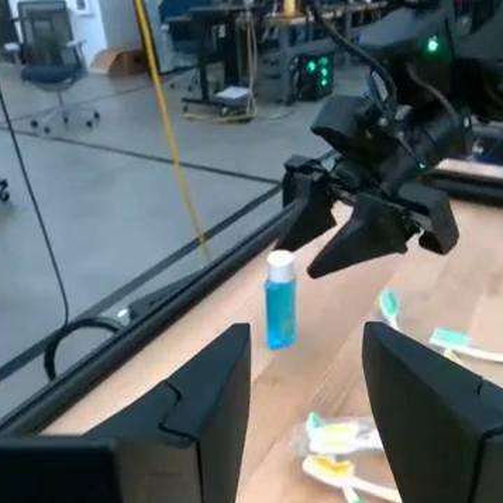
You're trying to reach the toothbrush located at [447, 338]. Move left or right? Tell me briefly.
I'd say right.
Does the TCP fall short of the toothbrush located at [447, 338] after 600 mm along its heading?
no
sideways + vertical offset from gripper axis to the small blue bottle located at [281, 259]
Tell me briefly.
The gripper should go 6 mm right and 78 mm down.
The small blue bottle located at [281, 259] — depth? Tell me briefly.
It's 388 mm away.
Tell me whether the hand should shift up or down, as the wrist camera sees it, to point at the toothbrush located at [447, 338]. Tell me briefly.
Down in the wrist-cam view.
